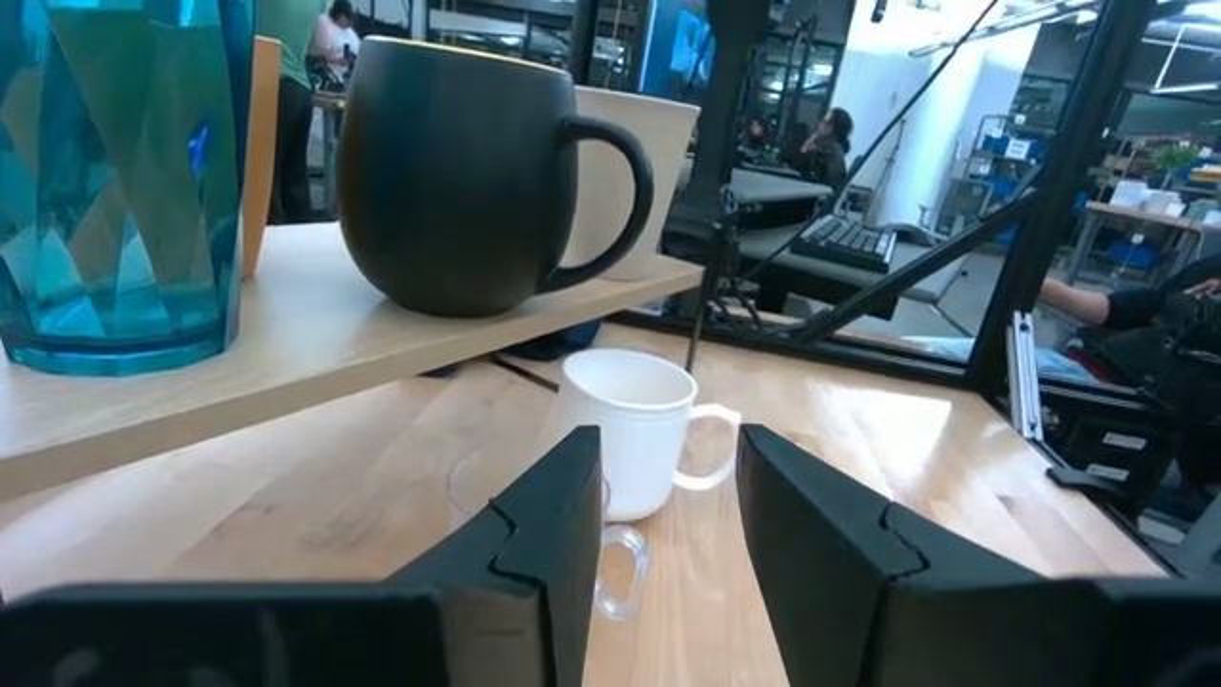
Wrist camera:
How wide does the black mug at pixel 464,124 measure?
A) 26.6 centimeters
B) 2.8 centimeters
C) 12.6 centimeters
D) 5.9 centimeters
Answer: C
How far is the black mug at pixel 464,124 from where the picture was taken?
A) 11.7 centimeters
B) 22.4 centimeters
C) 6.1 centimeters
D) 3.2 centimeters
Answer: B
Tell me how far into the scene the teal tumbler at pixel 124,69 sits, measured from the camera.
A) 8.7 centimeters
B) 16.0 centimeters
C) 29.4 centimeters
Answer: B
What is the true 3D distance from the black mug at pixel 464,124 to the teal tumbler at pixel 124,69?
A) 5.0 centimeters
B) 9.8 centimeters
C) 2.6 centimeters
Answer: B
